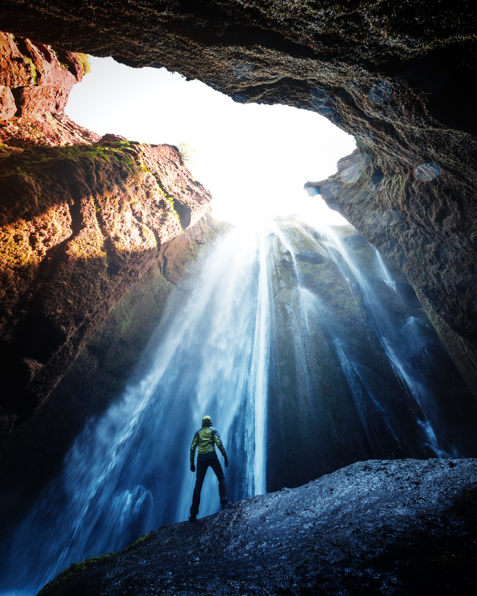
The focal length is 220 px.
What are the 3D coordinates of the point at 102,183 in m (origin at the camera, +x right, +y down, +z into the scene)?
(-3.89, -3.28, 6.34)

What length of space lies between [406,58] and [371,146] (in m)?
4.42

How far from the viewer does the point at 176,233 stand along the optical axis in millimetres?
10398

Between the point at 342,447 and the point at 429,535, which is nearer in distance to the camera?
the point at 429,535

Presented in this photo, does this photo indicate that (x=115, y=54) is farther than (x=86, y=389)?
No

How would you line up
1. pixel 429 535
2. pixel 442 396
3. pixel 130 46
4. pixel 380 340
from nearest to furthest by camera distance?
pixel 429 535
pixel 130 46
pixel 442 396
pixel 380 340

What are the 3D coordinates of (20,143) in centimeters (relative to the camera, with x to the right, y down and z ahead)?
(-521, -368, 528)

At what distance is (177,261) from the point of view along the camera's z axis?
14.2 meters

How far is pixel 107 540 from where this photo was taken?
22.1ft

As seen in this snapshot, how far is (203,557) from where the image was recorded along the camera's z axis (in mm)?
3018

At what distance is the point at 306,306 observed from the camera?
49.4 feet

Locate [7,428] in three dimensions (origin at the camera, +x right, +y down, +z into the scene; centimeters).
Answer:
(-447, 252, 427)

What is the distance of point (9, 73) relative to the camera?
5.22m

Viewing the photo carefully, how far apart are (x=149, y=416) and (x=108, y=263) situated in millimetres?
7149

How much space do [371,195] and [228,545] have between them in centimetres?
1218

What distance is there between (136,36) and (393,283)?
17.8m

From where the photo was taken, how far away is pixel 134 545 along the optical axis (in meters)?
4.24

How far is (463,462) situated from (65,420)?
10.3 m

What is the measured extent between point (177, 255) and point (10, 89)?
928 cm

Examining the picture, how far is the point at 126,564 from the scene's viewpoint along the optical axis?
10.9 ft

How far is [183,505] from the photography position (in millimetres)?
7992

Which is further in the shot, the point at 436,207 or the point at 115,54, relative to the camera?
the point at 436,207

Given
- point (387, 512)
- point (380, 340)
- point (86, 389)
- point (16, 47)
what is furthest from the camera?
point (380, 340)
